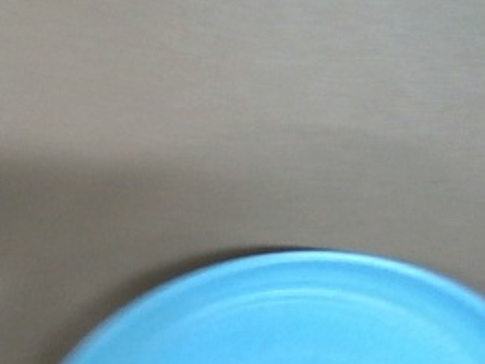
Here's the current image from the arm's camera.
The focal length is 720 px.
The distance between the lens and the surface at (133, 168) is 24 cm.
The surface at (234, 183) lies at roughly 24 cm from the camera.
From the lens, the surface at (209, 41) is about 23 cm away.
